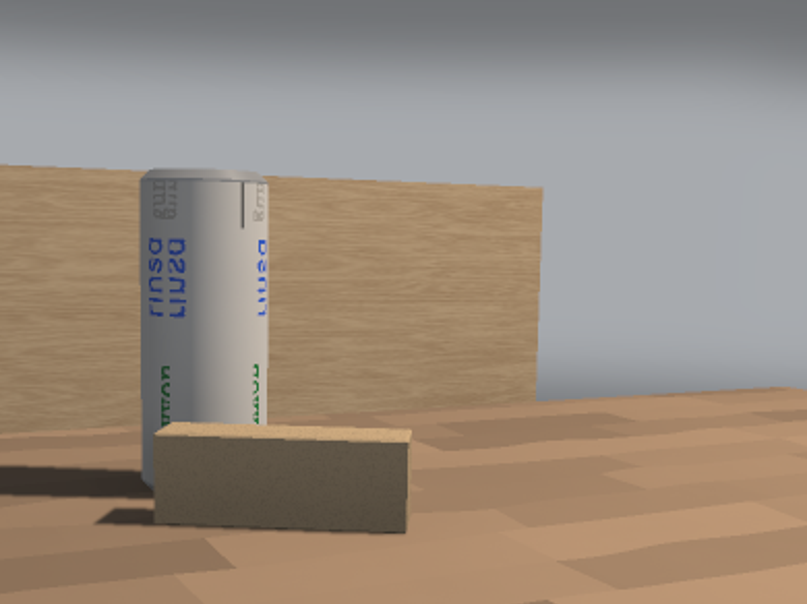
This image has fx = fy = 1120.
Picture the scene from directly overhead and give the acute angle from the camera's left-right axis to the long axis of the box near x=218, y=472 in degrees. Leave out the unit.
4
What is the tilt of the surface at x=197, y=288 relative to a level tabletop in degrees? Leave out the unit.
90
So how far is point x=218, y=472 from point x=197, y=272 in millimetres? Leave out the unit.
84
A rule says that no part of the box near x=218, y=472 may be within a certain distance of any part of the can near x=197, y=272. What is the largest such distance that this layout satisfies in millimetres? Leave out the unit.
14
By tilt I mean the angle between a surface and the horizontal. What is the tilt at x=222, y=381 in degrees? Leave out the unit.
90
